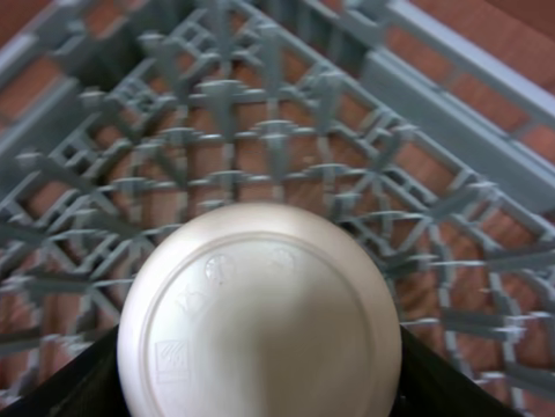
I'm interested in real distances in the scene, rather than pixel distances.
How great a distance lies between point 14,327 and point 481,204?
36.8cm

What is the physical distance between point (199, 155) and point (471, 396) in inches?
10.50

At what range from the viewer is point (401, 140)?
11.70 inches

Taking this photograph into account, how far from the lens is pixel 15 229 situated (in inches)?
10.96

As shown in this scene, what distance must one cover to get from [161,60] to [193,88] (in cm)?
4.8

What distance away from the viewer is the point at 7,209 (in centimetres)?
28.5

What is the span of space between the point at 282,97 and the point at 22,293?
26.0 centimetres

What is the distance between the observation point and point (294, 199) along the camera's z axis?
298 mm

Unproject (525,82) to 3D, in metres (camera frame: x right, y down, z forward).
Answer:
(0.139, -0.071, 0.216)

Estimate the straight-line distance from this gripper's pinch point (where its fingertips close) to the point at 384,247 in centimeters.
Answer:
20.9

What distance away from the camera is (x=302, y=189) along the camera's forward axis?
301mm

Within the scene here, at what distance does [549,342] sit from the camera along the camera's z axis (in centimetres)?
26.7

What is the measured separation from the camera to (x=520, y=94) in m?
0.215

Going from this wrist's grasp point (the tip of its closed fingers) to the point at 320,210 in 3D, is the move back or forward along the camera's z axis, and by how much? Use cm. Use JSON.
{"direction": "forward", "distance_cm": 20.1}

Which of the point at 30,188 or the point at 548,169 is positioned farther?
the point at 30,188

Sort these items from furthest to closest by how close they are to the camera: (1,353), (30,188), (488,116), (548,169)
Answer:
(488,116) > (30,188) > (1,353) > (548,169)

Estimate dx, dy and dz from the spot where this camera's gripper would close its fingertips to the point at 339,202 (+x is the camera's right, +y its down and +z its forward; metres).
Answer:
(0.053, -0.040, 0.202)

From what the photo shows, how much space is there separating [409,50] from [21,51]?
0.300 m

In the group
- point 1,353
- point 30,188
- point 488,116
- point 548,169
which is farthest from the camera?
point 488,116

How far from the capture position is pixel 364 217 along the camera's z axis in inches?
11.62

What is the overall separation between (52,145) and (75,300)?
0.404 ft

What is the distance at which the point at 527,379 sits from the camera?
0.840ft

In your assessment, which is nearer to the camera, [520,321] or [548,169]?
[548,169]

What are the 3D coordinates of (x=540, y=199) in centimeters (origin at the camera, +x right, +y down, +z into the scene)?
(18.3, -0.6, 26.9)

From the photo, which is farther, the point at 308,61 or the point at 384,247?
the point at 308,61

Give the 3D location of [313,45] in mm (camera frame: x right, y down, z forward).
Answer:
(30, -134, 309)

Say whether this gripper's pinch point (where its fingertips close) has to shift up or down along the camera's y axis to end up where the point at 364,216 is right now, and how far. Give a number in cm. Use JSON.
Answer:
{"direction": "up", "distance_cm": 2.9}
